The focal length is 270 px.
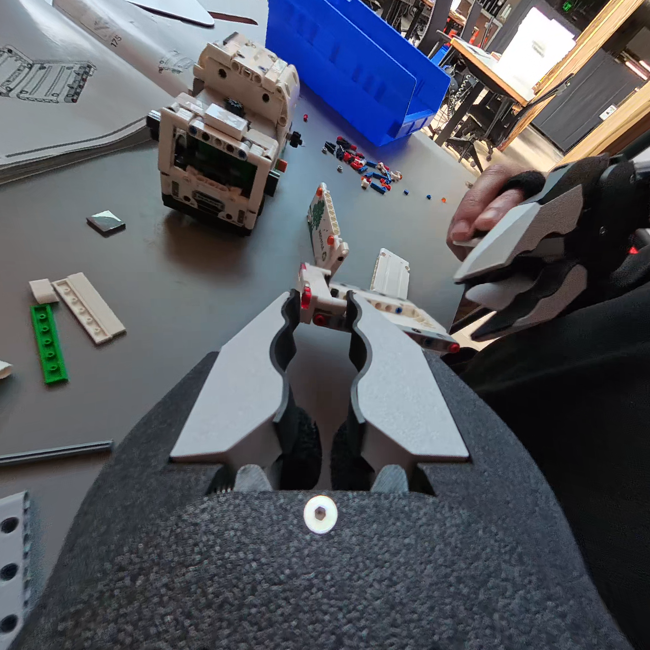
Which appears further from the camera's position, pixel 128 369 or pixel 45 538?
pixel 128 369

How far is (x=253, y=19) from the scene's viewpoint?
529 millimetres

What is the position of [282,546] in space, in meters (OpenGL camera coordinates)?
(-0.007, -0.037, -0.046)

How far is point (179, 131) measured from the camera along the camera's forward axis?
0.654 ft

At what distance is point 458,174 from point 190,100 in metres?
0.571

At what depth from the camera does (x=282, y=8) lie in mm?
423

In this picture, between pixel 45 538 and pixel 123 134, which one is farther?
pixel 123 134

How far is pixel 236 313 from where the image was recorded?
20.6cm

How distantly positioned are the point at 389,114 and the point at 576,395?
455mm

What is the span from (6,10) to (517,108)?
307.7 centimetres

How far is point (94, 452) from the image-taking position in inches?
5.30

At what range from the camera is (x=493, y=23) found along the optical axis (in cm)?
414.4

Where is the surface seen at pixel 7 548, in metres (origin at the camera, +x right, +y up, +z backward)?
(-0.123, -0.087, -0.106)

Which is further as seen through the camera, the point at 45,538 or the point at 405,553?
the point at 45,538

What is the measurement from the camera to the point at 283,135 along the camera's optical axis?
227 millimetres

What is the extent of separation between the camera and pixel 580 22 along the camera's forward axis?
427.8 centimetres

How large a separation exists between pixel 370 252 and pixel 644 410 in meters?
0.248

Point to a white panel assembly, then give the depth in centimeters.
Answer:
(397, 311), 18.2 centimeters
